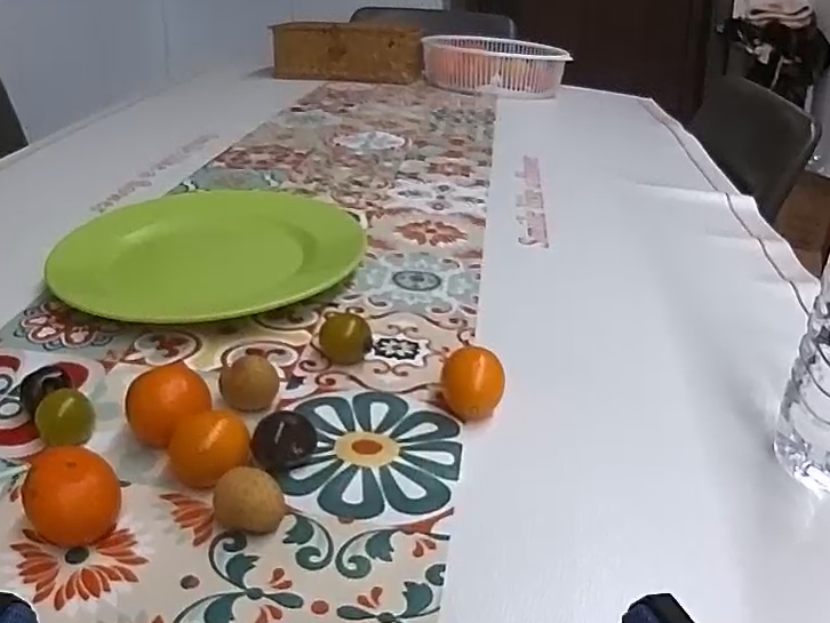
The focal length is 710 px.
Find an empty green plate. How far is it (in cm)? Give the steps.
Position in the image: (206, 255)
Edge pixels: (44, 264), (366, 247)
Apparent span = √((366 - 44)² + (264 - 247)²) = 322 px
True span ≈ 22.0 cm
Depth = focal length · true span / apparent span = 710 · 22.0 / 322 = 48.5 cm
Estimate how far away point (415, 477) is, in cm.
30.5
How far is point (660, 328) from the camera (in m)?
0.42
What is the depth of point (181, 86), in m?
1.14
